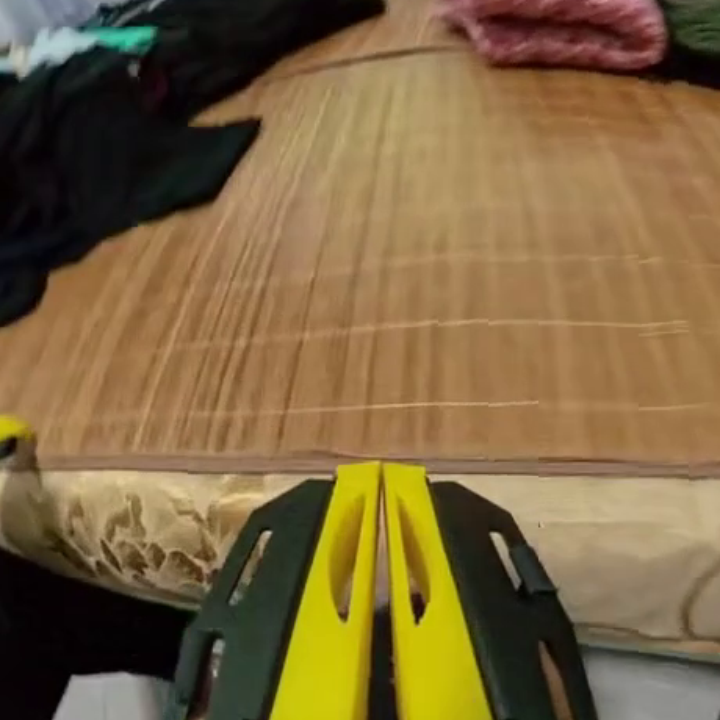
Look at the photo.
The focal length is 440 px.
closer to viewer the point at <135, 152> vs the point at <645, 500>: The point at <645, 500>
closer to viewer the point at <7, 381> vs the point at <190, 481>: The point at <190, 481>
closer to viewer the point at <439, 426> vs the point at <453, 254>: The point at <439, 426>
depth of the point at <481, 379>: 0.267 m
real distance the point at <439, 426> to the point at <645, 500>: 0.128 m
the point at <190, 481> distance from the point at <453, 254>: 0.257 m
